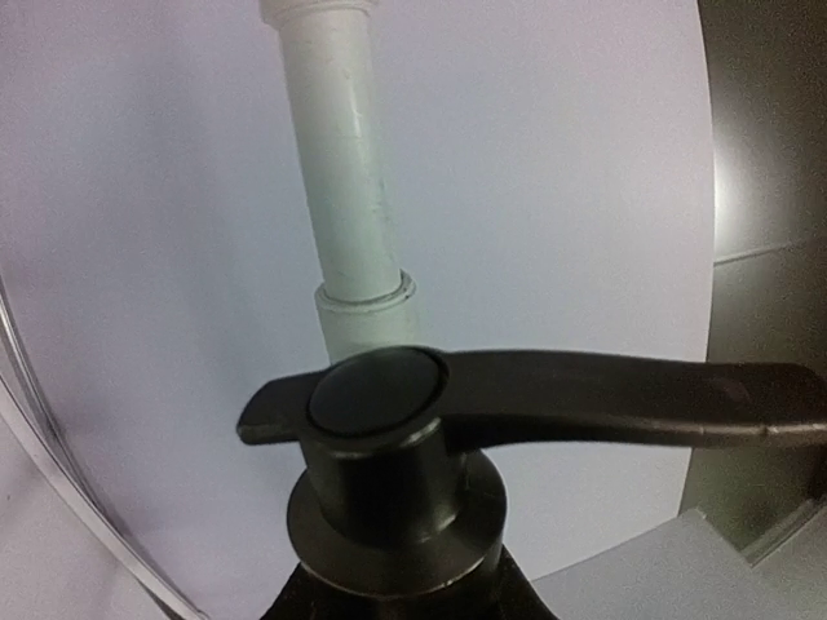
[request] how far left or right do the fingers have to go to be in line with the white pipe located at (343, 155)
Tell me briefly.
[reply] Looks like 1.6 cm to the left.
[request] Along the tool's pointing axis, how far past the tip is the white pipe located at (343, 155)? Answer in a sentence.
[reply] That'd be 4.2 cm.
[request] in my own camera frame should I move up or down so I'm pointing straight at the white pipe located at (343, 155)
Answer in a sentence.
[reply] Go up to aim at the white pipe located at (343, 155).
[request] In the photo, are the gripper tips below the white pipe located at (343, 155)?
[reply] Yes.
